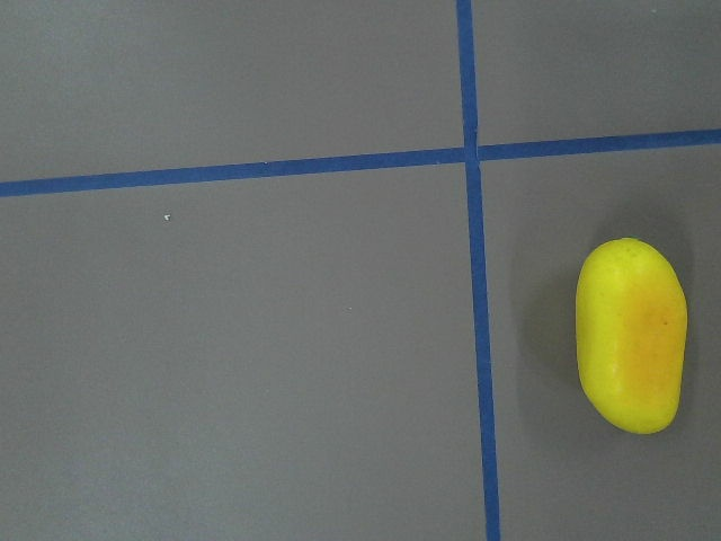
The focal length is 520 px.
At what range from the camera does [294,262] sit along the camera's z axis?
0.362m

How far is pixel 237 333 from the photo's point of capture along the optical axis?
367 mm

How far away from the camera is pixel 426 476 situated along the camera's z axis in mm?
371

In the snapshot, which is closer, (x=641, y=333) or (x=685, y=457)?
(x=641, y=333)

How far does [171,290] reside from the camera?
366 millimetres

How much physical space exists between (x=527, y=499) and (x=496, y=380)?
0.089 m

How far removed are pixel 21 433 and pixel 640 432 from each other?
1.384ft

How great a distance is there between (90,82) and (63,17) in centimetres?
4.7

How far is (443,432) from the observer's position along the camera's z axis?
369 millimetres

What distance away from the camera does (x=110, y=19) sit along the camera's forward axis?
353 millimetres

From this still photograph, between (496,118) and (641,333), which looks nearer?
(641,333)

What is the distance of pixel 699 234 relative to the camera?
1.162 ft

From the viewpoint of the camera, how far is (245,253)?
0.363 meters

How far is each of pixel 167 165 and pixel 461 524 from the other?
12.85 inches

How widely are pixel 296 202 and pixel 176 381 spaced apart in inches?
6.03

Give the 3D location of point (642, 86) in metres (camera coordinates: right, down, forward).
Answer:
(0.188, -0.124, 0.348)

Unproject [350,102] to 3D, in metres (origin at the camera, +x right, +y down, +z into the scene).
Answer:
(-0.006, -0.115, 0.353)

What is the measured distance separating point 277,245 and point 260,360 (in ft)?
0.269

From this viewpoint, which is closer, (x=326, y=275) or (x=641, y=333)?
(x=641, y=333)

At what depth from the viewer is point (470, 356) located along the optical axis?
0.364m

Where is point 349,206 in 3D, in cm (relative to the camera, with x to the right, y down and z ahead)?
(-0.7, -4.5, 35.9)
